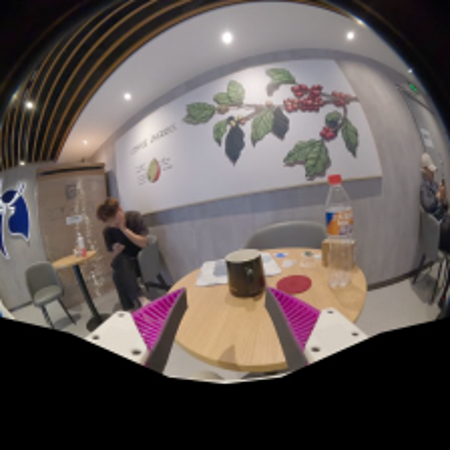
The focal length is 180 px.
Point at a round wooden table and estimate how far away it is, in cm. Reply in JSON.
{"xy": [226, 332], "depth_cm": 29.3}
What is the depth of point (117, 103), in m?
1.333
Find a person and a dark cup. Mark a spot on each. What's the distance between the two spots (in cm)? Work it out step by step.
Person: pixel (125, 250), depth ≈ 159.0 cm
Dark cup: pixel (244, 274), depth ≈ 39.9 cm
Difference across the image ≈ 107.9 cm
Depth difference = 159.0 - 39.9 = 119.1 cm
Distance = √(difference across the image² + depth difference²) = √(107.9² + 119.1²) = 160.7 cm
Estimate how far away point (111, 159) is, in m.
2.118
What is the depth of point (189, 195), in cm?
169.1
